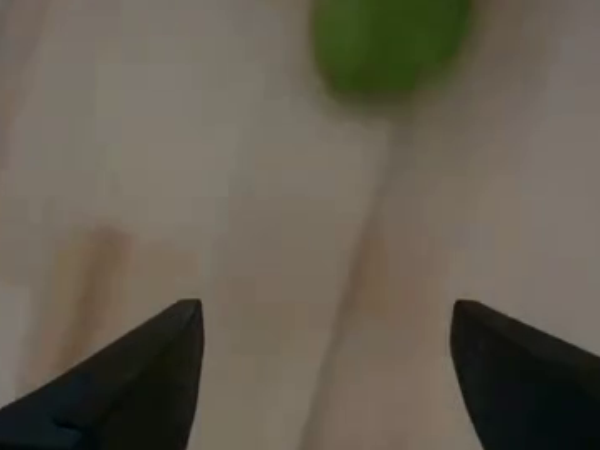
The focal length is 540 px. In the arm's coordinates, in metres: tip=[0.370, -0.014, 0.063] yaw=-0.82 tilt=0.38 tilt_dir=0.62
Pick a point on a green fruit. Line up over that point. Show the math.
Green fruit: pixel (390, 5)
Where the gripper would land: (308, 300)
Error right in the picture ~ 0.017 m
Error up in the picture ~ 0.077 m
Picture right, in the arm's axes = (cos(yaw), sin(yaw)) = (cos(-0.82), sin(-0.82)) = (0.682, -0.731)
Picture up, in the arm's axes = (-sin(yaw), cos(yaw)) = (0.731, 0.682)
Move = error right * picture right + error up * picture up = 0.017 * (0.682, -0.731) + 0.077 * (0.731, 0.682) = (0.068, 0.040) m
New position = tip + move = (0.370, -0.014) + (0.068, 0.040) = (0.438, 0.026) m
Distance to move = sqrt(0.068**2 + 0.040**2) = 0.079 m
Lined up before the move (within 0.02 m)? 0.079 >= 0.02, so no
